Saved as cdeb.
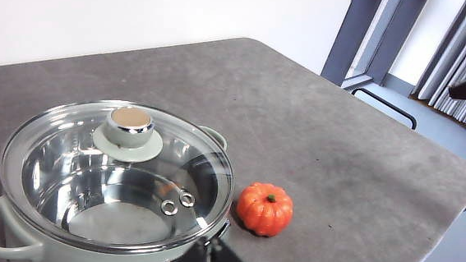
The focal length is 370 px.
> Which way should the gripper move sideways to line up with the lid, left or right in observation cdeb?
left
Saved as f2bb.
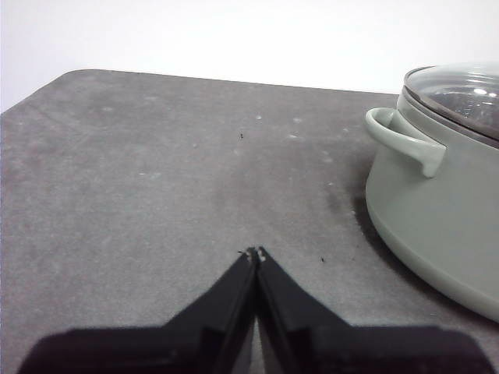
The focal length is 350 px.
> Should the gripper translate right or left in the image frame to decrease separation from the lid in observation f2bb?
right
